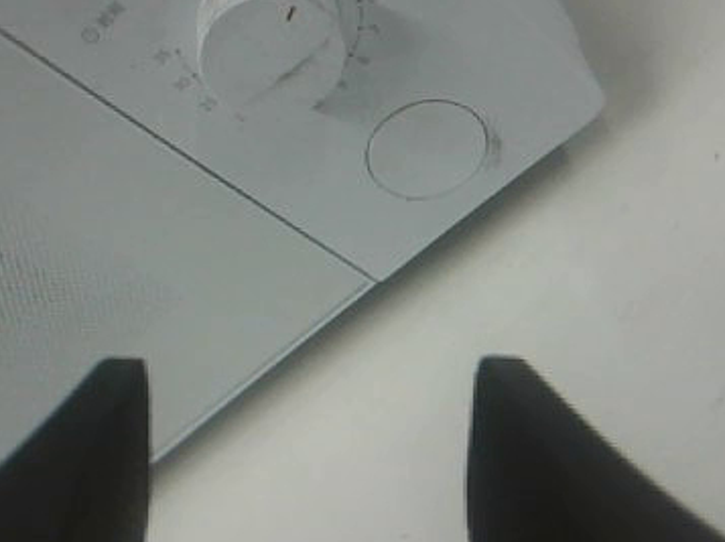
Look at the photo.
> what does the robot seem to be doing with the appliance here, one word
Approaching
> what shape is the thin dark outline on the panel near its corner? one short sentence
It is a circle, looking slightly oval from this angle.
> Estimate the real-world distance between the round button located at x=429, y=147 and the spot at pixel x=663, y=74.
0.075 meters
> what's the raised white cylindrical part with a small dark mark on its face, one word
Knob
